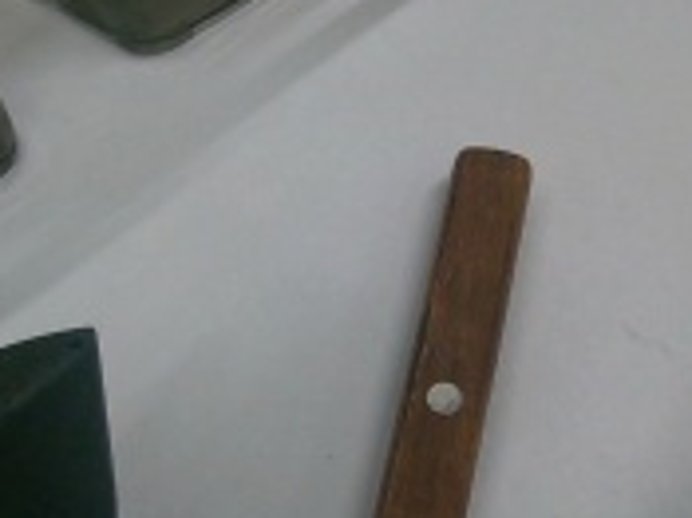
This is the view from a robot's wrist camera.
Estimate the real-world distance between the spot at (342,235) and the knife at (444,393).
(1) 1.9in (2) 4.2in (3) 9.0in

1

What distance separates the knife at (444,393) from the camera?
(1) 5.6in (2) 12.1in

1

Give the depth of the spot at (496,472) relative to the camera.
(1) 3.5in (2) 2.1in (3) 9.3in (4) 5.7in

4

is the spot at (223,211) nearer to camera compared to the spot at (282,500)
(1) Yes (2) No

2

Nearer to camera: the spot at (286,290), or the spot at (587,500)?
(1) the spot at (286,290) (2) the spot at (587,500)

2

